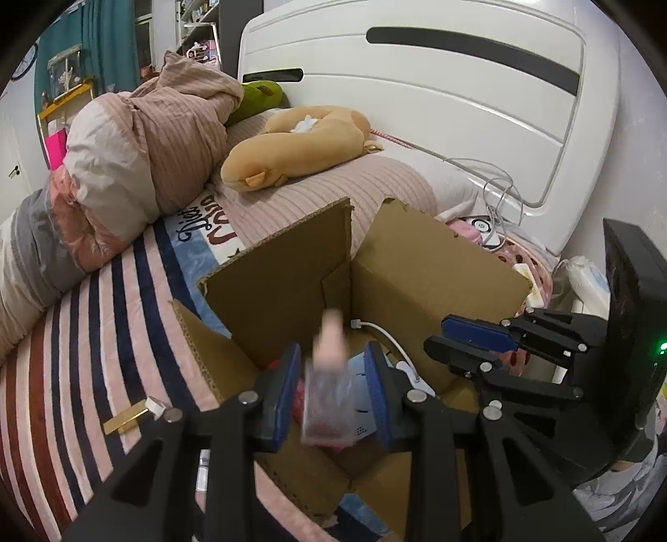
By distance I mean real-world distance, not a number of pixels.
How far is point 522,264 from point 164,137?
0.710 meters

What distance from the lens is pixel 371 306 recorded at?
0.265m

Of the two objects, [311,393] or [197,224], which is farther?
[197,224]

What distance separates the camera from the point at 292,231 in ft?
0.571

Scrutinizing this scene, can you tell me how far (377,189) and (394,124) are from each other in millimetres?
328

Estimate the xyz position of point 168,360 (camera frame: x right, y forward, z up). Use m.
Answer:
(-0.225, 0.286, -0.106)

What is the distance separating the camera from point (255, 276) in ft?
0.570

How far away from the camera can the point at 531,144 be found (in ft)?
1.060

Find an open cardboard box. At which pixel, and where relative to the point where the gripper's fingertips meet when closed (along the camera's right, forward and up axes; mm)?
[437,267], offset (84, 63, 47)

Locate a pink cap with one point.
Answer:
[331,350]

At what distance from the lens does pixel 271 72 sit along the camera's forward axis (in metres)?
0.767

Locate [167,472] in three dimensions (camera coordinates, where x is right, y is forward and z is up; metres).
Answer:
(-0.042, 0.041, -0.049)

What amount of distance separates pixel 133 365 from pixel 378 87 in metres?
0.782

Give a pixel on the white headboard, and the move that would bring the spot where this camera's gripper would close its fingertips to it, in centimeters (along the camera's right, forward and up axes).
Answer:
(458,104), offset (26.8, 26.6, 41.1)

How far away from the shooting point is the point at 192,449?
0.198 feet

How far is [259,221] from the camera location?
39.3 centimetres

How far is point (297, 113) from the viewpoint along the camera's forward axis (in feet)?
1.675

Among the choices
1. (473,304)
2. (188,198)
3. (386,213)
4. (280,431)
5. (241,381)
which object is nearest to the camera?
(280,431)

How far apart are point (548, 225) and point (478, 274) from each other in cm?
38.7

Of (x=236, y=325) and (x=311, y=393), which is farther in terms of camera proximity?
(x=236, y=325)
